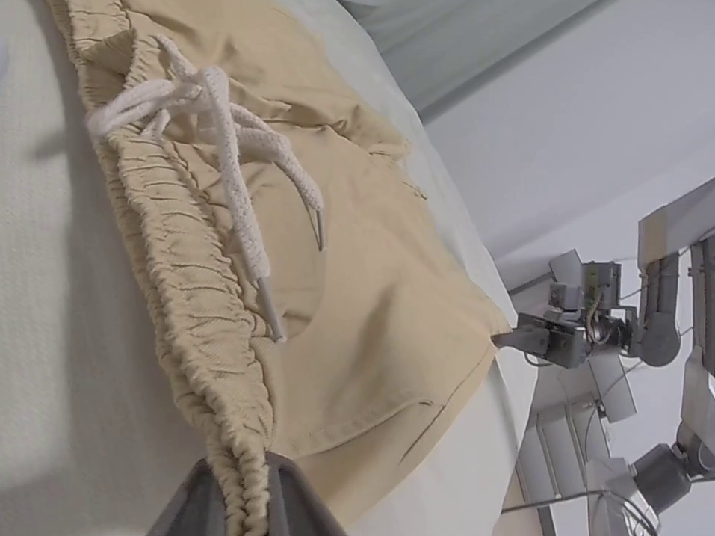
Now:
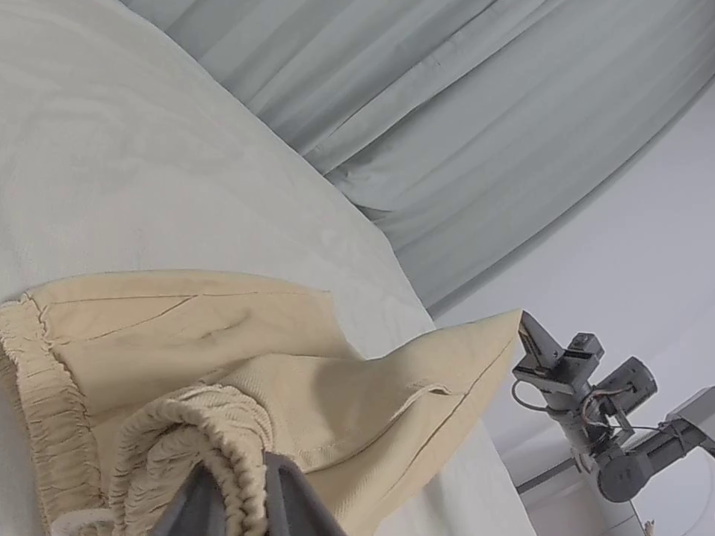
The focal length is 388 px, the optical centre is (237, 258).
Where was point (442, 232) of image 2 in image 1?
[429, 34]
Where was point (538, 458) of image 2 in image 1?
[528, 267]
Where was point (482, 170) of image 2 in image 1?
out of view
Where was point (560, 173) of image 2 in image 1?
out of view
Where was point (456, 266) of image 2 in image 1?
[443, 73]
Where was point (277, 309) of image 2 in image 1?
[269, 8]
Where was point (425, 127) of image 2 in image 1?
out of view
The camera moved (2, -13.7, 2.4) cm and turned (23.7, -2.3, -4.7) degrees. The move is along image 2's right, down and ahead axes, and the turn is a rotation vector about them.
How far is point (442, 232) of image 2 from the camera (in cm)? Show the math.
In image 1: (429, 34)
Lens distortion: too large to triangulate
Depth ≈ 174.7 cm
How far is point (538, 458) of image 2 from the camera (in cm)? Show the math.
In image 1: (528, 267)
Lens distortion: too large to triangulate
Depth ≈ 180.5 cm
